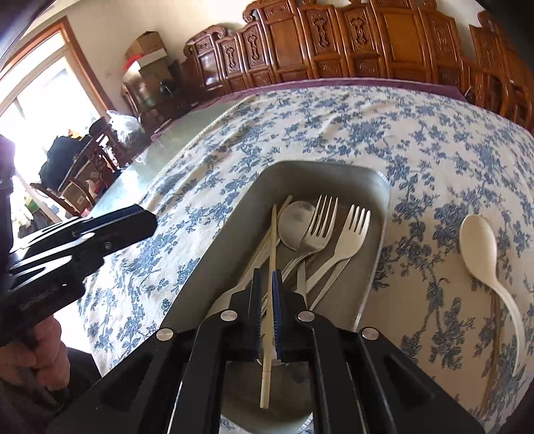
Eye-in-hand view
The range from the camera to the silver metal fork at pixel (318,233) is 18.5cm.
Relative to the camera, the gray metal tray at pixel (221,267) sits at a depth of 17.2cm.
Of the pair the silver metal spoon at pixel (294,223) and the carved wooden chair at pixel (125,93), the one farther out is the carved wooden chair.
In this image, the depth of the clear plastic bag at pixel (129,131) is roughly 138.2cm.
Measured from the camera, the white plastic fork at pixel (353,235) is 16.9cm away.
